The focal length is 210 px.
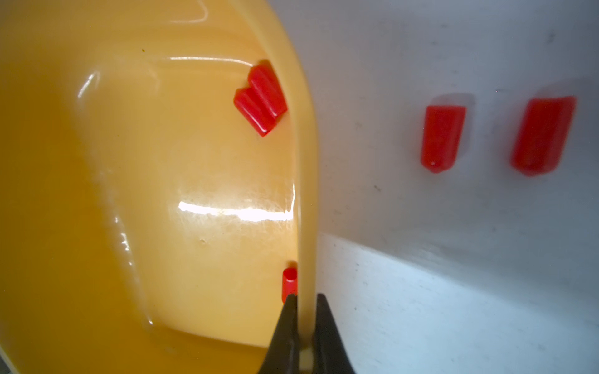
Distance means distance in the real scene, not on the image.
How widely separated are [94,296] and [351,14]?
223 millimetres

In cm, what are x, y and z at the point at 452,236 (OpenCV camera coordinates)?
(7.1, 2.2, 9.6)

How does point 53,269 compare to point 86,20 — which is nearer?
point 86,20

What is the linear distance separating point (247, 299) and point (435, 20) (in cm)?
17.3

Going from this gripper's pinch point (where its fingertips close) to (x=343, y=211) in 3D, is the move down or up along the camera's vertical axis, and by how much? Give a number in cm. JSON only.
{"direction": "up", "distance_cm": 3.8}

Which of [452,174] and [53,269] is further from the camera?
[53,269]

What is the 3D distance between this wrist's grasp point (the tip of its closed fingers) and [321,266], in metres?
0.04

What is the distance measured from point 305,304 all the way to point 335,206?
56 millimetres

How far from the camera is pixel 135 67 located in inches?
4.43

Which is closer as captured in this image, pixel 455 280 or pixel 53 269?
pixel 455 280

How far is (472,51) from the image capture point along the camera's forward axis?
7.5cm

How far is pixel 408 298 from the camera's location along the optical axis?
114 millimetres

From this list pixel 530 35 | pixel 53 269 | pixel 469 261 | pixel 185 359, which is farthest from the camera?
pixel 185 359

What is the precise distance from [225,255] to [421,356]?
132mm

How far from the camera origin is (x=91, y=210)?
138 millimetres

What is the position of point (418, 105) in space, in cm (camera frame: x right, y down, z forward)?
(4.9, -3.1, 8.6)

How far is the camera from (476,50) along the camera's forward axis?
0.244ft

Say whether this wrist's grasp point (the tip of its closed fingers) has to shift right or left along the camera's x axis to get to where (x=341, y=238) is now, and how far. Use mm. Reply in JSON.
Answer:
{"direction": "right", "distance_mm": 24}

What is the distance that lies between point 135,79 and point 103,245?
0.11 meters

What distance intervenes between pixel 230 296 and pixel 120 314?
88mm

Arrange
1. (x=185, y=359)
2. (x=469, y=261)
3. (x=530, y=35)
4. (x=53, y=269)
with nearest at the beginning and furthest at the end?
(x=530, y=35) < (x=469, y=261) < (x=53, y=269) < (x=185, y=359)

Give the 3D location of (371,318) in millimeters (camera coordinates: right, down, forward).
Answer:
(45, 75, 128)

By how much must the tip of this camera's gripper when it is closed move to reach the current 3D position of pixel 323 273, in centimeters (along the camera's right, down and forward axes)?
(1.5, 0.0, 3.6)

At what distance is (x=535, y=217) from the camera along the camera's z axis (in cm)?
8.2

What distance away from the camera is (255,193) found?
0.397 feet

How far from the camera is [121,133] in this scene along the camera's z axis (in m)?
0.13

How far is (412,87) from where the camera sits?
0.278ft
